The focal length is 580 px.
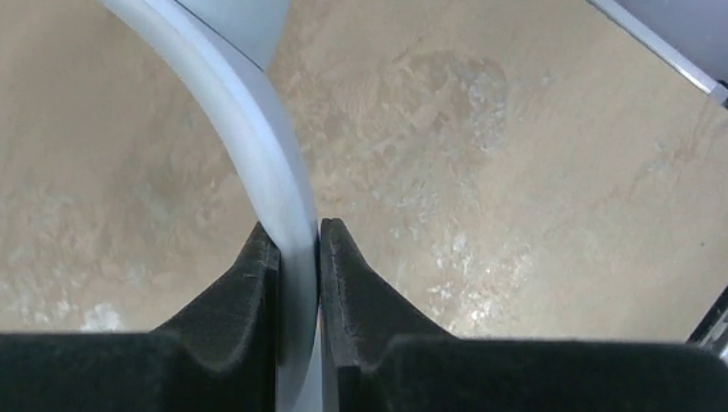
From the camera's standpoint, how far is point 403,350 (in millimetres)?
35

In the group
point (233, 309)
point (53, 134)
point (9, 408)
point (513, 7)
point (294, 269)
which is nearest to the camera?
point (9, 408)

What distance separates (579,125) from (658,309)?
0.121 meters

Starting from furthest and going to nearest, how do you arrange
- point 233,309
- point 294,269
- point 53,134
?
point 53,134, point 294,269, point 233,309

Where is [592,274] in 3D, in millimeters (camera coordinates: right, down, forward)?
(138, 41, 369)

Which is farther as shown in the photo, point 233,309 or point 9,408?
point 233,309

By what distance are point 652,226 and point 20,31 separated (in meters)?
0.410

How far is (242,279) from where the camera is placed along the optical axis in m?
0.100

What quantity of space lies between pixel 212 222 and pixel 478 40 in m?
0.200

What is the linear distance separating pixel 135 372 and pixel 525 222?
35.0 cm

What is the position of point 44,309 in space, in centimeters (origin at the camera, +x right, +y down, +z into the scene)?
(-19.3, 6.3, 33.4)

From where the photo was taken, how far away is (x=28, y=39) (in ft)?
1.100

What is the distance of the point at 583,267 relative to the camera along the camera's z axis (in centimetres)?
36.8

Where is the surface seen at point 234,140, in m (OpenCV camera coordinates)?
(-0.026, -0.013, 0.112)

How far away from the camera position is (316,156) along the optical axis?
35.2 centimetres

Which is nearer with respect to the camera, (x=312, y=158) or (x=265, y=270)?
(x=265, y=270)

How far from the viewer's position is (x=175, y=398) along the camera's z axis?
0.033 metres

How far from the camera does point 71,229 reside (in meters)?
0.336

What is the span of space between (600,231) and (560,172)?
44 mm

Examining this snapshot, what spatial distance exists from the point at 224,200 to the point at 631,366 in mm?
327

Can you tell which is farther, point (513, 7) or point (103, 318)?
point (513, 7)

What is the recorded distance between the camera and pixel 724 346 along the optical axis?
14.62 inches

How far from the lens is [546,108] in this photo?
1.206 feet
